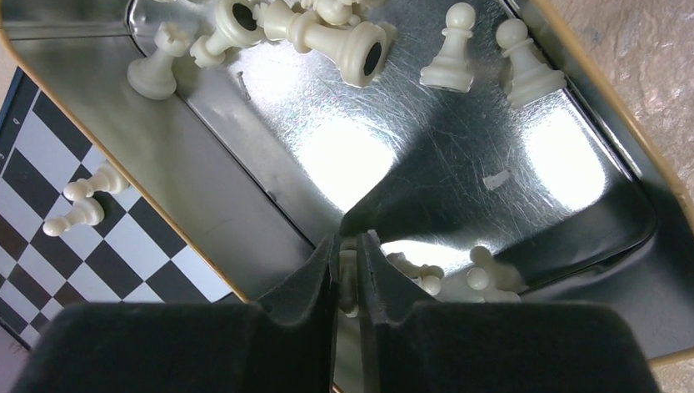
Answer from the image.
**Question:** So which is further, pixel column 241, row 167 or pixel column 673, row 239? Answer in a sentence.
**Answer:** Pixel column 241, row 167 is further away.

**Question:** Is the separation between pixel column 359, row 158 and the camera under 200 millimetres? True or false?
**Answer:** True.

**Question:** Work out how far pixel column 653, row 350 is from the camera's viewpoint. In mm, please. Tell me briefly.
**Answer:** 86 millimetres or so.

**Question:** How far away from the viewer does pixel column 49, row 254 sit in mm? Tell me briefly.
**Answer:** Around 223 millimetres.

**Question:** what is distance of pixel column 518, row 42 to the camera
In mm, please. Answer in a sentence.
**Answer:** Its depth is about 102 millimetres.

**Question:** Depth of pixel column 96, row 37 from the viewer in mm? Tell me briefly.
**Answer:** About 138 millimetres.

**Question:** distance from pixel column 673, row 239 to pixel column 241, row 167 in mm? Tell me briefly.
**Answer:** Straight line: 156 millimetres.

